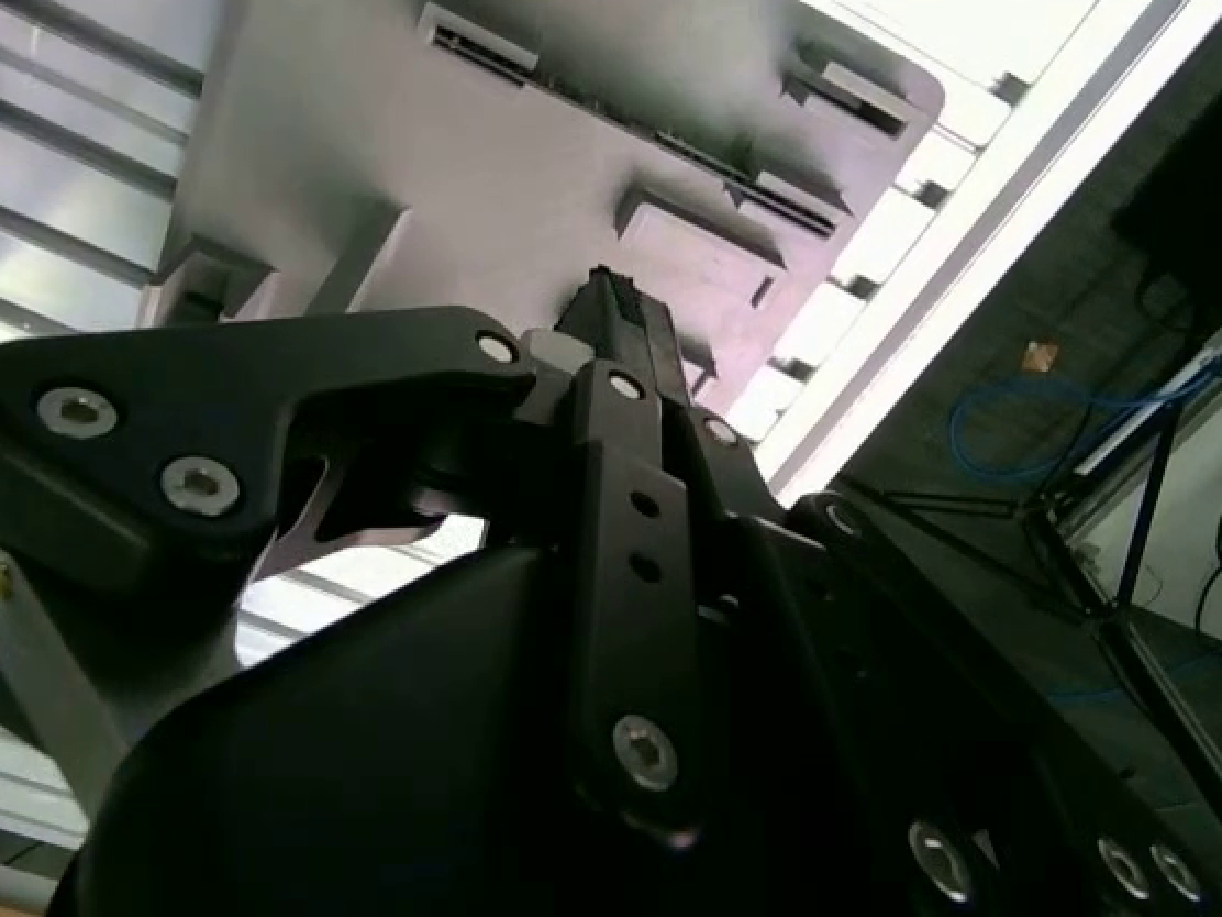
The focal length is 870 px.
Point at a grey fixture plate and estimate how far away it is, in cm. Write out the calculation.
Pixel: (653, 53)
Endpoints: (225, 37), (871, 207)
Apparent size = √((871 - 225)² + (207 - 37)²) = 668 px
Physical size ≈ 21.9 cm
Distance = focal length × physical size / apparent size = 870 × 21.9 / 668 = 28.5 cm
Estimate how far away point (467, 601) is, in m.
0.08
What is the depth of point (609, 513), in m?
0.09
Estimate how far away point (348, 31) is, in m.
0.27
